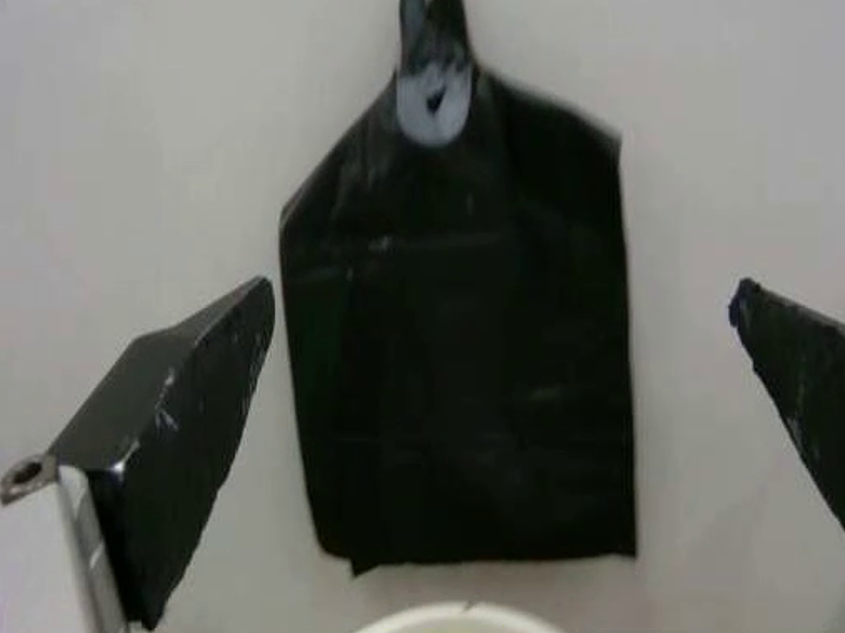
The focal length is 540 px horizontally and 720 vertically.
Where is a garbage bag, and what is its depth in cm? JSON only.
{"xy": [454, 244], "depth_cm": 47.4}
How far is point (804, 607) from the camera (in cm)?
55.0
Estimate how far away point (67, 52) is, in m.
0.529
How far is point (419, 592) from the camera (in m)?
0.607
